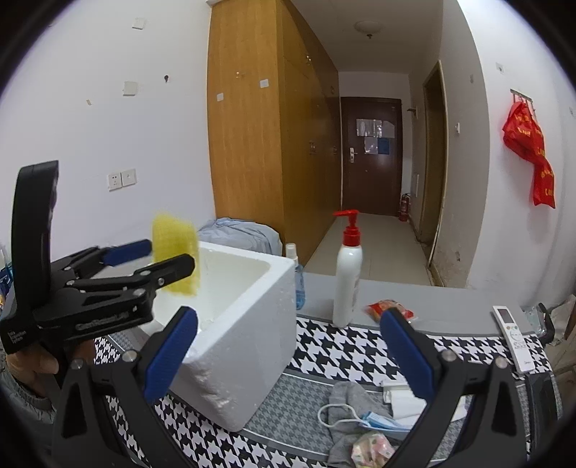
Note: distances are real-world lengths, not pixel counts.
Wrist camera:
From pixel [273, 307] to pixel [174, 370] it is 150mm.
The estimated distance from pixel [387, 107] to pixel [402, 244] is 2295mm.
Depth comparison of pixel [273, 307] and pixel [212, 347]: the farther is pixel [273, 307].
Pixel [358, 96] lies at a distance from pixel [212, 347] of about 3981mm.
